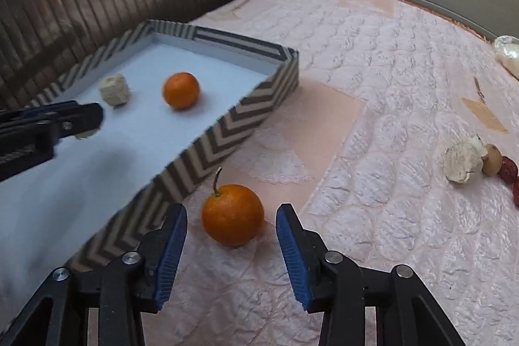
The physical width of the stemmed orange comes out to 1.3 inches.
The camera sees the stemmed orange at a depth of 4.4 inches.
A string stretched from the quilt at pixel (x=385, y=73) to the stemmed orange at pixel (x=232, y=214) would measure 8.4 inches.
